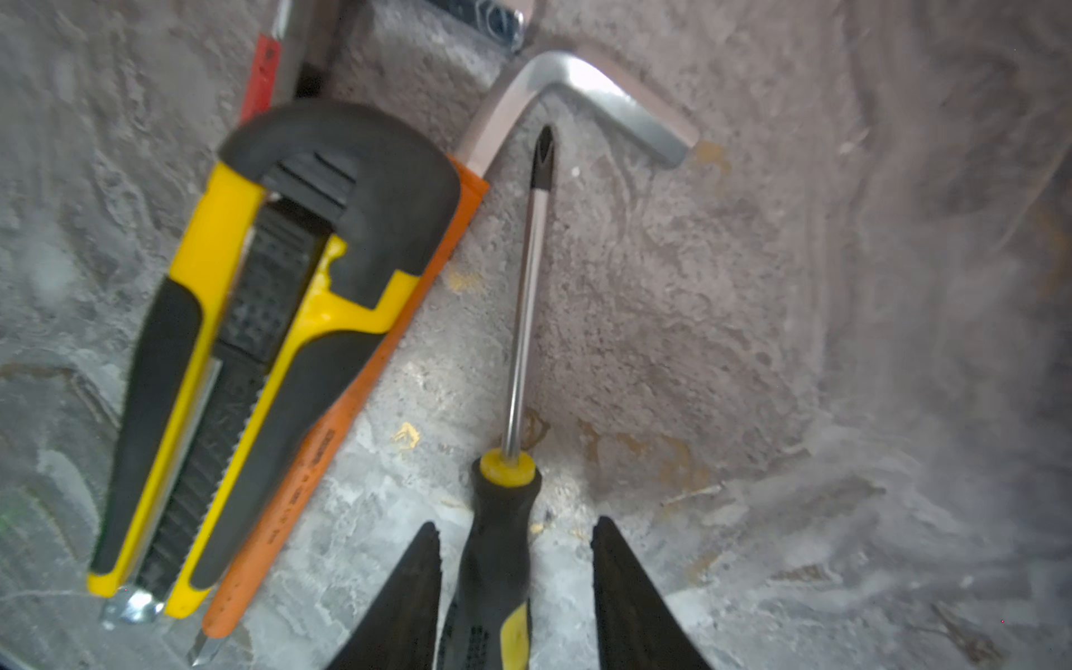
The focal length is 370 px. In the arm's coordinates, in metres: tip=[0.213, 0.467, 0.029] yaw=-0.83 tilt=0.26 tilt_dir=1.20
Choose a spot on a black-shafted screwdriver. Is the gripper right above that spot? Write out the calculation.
Black-shafted screwdriver: pixel (489, 620)
Where the gripper would land: (512, 500)
Gap right in the image ≈ -0.003 m
Gap up in the image ≈ -0.017 m
Image right, in the arm's axes = (cos(yaw), sin(yaw)) = (cos(-0.83), sin(-0.83)) = (0.675, -0.738)
Image up, in the arm's axes = (-sin(yaw), cos(yaw)) = (0.738, 0.675)
Move = gap right × image right + gap up × image up = -0.003 × (0.675, -0.738) + (-0.017) × (0.738, 0.675) = (-0.015, -0.009) m
Target = tip + move = (0.213, 0.467) + (-0.015, -0.009) = (0.198, 0.458) m
Distance to move = √((-0.015)² + (-0.009)²) = 0.017 m
Lined up (within 0.02 m)? 0.017 < 0.02, so yes
